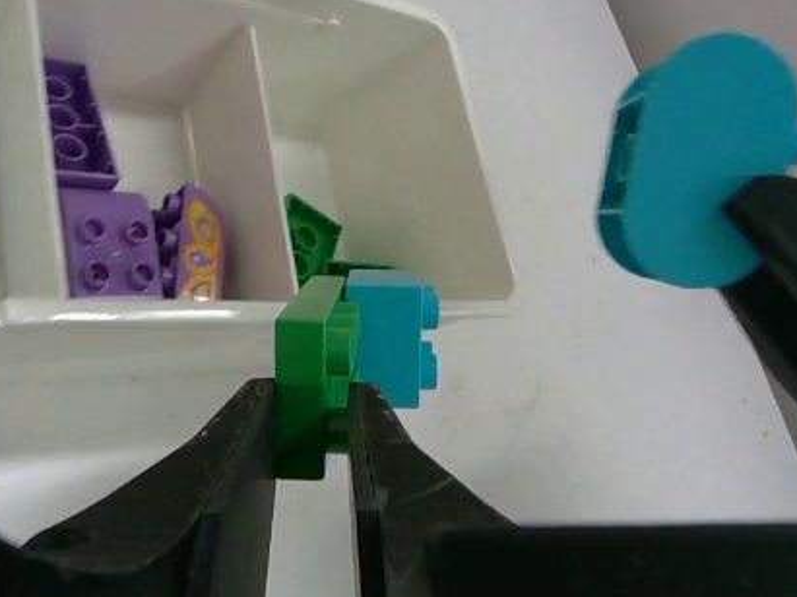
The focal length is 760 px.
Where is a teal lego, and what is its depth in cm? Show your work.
Location: (708, 121)
Edges: (672, 284), (734, 33)
Apparent size = √((734 - 672)² + (284 - 33)²) = 259 px
Physical size ≈ 6.2 cm
Distance = focal length · physical size / apparent size = 760 · 6.2 / 259 = 18.2 cm
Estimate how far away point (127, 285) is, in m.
0.263
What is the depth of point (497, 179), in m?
0.485
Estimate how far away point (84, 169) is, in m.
0.285
